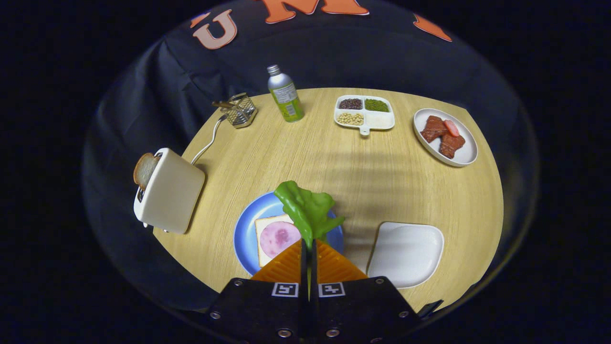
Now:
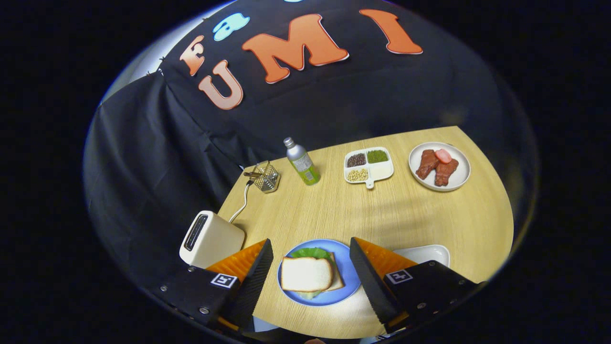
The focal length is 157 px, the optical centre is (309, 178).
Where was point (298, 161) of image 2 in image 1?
[281, 90]
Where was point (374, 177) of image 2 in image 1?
[370, 124]
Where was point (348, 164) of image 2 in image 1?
[341, 106]
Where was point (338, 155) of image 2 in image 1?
[329, 96]
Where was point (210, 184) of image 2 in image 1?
[183, 124]
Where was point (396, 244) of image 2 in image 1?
[387, 211]
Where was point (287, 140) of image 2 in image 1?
[272, 67]
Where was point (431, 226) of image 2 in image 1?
[429, 200]
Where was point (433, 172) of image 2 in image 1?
[438, 140]
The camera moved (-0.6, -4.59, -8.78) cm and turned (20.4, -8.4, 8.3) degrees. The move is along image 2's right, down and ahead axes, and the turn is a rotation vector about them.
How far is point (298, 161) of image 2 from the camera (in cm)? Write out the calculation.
Same point in image 1: (281, 90)
Lens distortion: too large to triangulate
Depth ≈ 49.3 cm
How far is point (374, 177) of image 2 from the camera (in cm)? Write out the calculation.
Same point in image 1: (370, 124)
Lens distortion: too large to triangulate
Depth ≈ 45.5 cm
